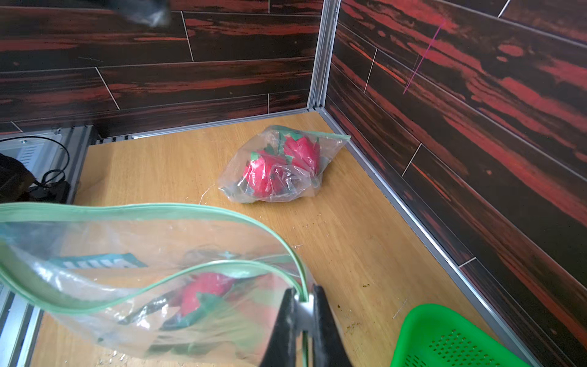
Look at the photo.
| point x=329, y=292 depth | 0.39 m |
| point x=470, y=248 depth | 0.43 m |
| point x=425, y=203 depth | 0.50 m |
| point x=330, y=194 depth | 0.55 m |
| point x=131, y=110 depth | 0.62 m |
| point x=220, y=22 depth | 0.56 m |
